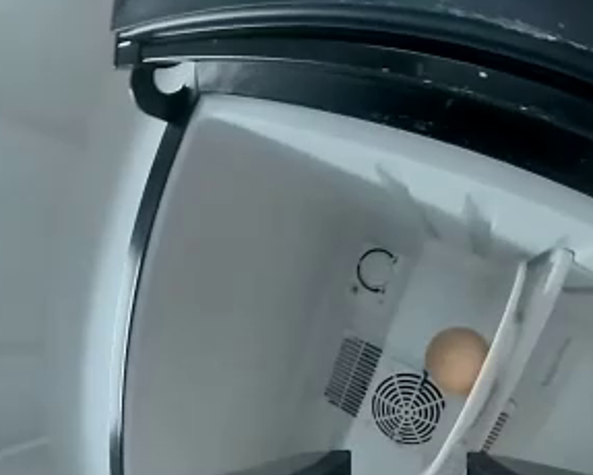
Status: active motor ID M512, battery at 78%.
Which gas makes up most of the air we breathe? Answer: Nitrogen
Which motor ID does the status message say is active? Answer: The active motor ID is M512.
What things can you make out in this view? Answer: I can see a pale compartment with a dark rim, a round brownish-orange object, a round vent grille, a slatted vent, a dial-like circle and a white divider.
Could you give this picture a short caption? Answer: Round tan object inside a vented compartment
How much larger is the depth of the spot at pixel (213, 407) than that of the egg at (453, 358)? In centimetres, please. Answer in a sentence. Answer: The additional distance from the camera to the spot at pixel (213, 407), beyond the egg at (453, 358), is 10.7 cm.
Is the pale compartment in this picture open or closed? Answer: It is open, so its inside can be seen.
